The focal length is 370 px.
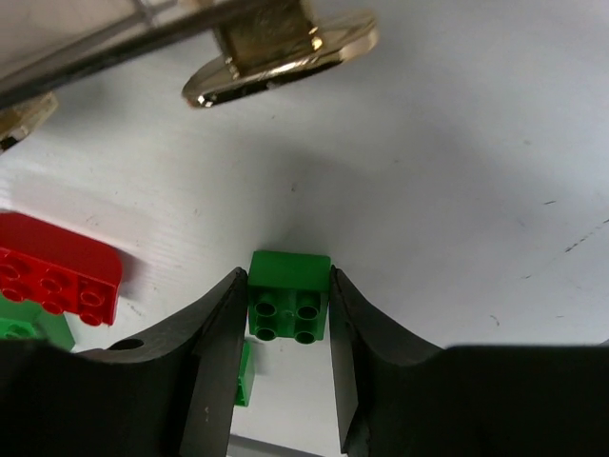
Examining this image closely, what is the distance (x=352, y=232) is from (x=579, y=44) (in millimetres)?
87

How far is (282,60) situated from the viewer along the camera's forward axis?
62mm

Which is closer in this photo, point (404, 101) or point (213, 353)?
point (213, 353)

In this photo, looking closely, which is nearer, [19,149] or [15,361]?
[15,361]

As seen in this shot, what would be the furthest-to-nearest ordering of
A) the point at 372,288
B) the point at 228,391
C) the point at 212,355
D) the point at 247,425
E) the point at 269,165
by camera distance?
the point at 247,425 > the point at 372,288 > the point at 269,165 > the point at 228,391 > the point at 212,355

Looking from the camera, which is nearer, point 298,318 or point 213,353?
point 213,353

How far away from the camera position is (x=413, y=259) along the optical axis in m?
0.150

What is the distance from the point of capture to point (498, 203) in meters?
0.129

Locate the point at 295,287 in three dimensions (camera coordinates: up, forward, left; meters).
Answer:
(-0.019, 0.136, 0.003)

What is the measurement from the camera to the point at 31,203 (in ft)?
0.489

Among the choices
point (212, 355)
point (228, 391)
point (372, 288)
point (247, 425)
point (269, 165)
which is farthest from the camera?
point (247, 425)

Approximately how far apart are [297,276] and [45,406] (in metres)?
0.107

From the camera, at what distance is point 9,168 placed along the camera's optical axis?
0.455 ft

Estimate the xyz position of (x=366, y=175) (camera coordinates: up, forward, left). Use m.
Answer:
(0.020, 0.127, -0.021)

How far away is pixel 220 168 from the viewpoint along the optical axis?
5.14 inches

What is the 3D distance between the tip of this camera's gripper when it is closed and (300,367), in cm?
8.5

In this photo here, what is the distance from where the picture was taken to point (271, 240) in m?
0.150

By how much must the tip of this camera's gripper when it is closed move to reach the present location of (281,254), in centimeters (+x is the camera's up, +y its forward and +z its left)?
(0.8, 0.2, 0.3)

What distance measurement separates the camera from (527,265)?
0.146 m

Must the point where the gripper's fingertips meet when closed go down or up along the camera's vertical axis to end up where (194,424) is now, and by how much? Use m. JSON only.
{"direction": "down", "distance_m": 0.021}

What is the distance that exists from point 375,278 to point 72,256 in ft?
0.411

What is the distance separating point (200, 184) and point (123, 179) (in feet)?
0.097

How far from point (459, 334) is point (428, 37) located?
135 millimetres

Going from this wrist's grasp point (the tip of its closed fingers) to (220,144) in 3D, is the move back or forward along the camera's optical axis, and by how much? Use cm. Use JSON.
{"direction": "back", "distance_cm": 2.5}

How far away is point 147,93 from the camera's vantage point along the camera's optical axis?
0.378 feet

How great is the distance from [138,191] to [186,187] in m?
0.019

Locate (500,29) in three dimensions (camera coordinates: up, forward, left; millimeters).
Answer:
(53, 95, -51)
